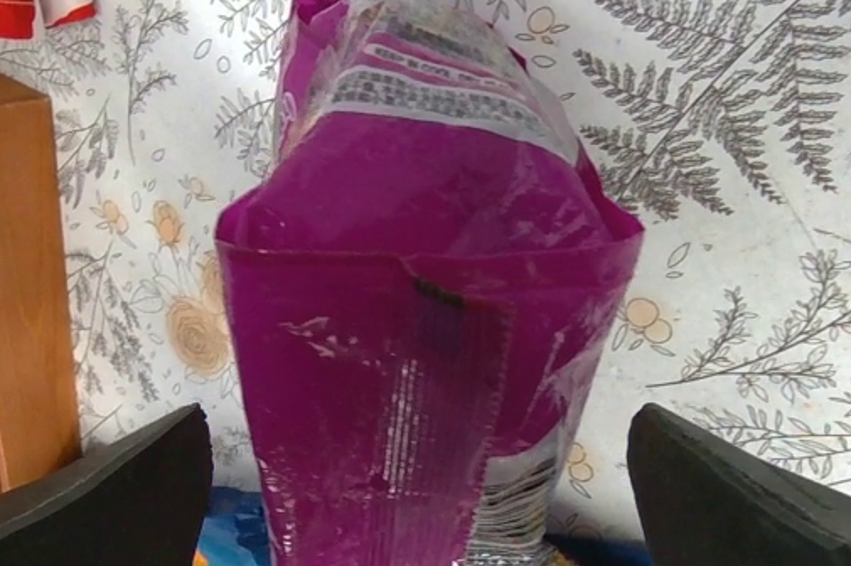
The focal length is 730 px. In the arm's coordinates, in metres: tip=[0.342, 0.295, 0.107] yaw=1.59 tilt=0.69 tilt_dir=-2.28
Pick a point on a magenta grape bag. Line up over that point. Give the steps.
Magenta grape bag: at (428, 248)
Where the gripper would land: (419, 423)
Gap right in the image ≈ 0.020 m
Gap up in the image ≈ 0.049 m
Image right, in the arm's axes = (cos(yaw), sin(yaw)) = (cos(1.59), sin(1.59)) = (-0.019, 1.000)
Image up, in the arm's axes = (-sin(yaw), cos(yaw)) = (-1.000, -0.019)
Move = gap right * image right + gap up * image up = 0.020 * (-0.019, 1.000) + 0.049 * (-1.000, -0.019) = (-0.049, 0.019) m
New position = tip + move = (0.342, 0.295) + (-0.049, 0.019) = (0.293, 0.314) m
Length of the move = sqrt((-0.049)^2 + 0.019^2) = 0.053 m
Already lined up (within 0.02 m)? 0.053 >= 0.02, so no
